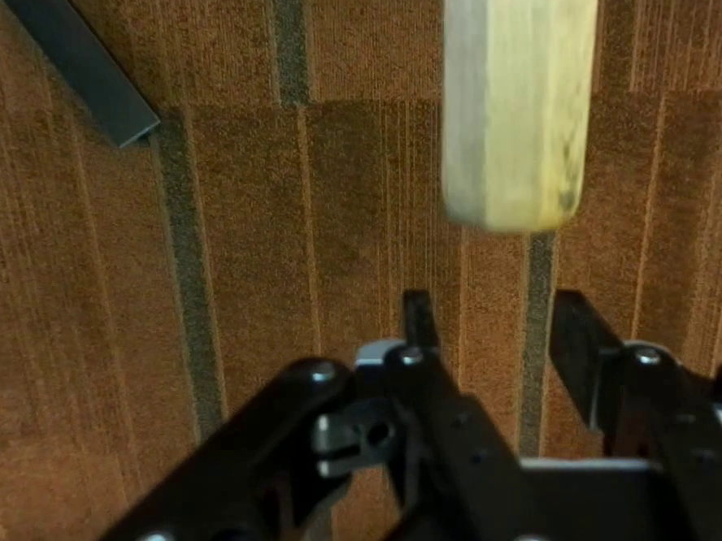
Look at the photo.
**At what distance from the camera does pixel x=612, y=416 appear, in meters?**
approximately 0.127 m

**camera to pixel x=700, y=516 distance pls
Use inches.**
approximately 2.9 in

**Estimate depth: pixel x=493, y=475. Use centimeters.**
approximately 8.4 cm

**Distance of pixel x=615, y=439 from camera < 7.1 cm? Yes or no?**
no

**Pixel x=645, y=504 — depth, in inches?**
approximately 3.4 in

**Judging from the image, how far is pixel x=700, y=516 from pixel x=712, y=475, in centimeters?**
approximately 1.2 cm

